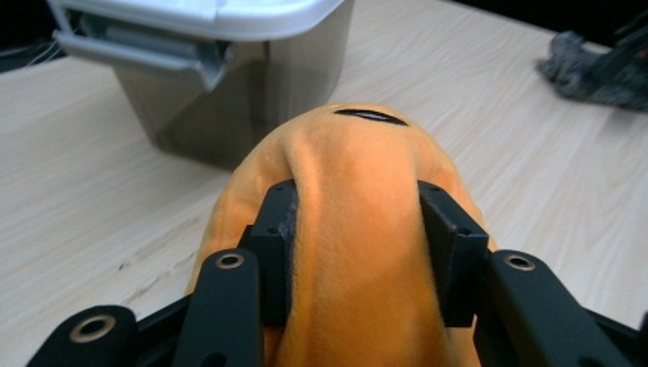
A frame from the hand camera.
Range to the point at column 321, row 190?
0.097 meters
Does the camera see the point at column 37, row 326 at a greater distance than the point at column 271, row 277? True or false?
True
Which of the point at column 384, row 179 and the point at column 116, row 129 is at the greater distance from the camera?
The point at column 116, row 129
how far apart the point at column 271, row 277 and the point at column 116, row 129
0.297 meters
